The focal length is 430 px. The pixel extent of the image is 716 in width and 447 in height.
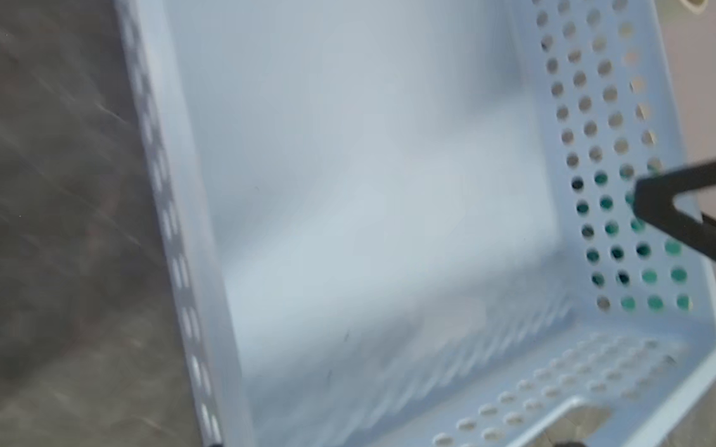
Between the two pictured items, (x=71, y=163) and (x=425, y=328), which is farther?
(x=425, y=328)

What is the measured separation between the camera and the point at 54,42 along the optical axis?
0.145 metres

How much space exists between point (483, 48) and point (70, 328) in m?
0.239

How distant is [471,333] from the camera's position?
22.2 centimetres

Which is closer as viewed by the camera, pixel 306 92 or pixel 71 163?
pixel 71 163

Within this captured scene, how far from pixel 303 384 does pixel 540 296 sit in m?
0.157

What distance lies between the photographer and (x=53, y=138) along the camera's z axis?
0.465 ft

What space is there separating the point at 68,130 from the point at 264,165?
0.210 ft

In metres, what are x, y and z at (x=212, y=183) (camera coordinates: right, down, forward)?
(-0.054, -0.014, 0.165)

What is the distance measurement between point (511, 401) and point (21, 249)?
201 mm

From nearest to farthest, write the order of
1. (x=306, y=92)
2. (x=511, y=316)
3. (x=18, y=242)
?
(x=18, y=242), (x=306, y=92), (x=511, y=316)

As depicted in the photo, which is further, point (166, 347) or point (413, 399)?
point (413, 399)

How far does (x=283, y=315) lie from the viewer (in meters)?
0.173

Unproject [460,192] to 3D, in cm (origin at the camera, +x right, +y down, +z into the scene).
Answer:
(5.7, -1.6, 23.0)

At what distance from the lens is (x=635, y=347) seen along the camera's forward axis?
0.732ft

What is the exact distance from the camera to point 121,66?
0.506 ft

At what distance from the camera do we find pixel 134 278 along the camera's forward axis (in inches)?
5.82

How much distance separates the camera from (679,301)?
21.8cm

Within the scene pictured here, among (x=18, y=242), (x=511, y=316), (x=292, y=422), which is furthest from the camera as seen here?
(x=511, y=316)

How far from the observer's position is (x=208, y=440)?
14.9 cm

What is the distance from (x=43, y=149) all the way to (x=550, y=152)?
0.254 meters

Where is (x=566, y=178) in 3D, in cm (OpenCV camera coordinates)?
(13.1, -2.6, 25.8)

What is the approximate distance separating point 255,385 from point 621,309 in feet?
0.690
